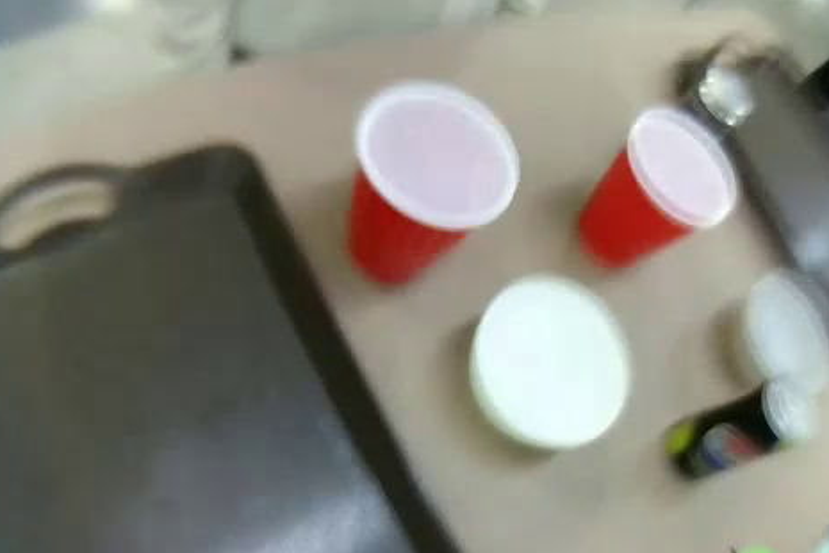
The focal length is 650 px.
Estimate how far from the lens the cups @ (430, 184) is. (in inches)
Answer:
15.5 inches
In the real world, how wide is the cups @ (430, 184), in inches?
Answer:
3.6 inches
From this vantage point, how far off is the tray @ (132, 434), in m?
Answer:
0.322 metres
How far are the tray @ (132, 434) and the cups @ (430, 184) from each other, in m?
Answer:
0.234 metres
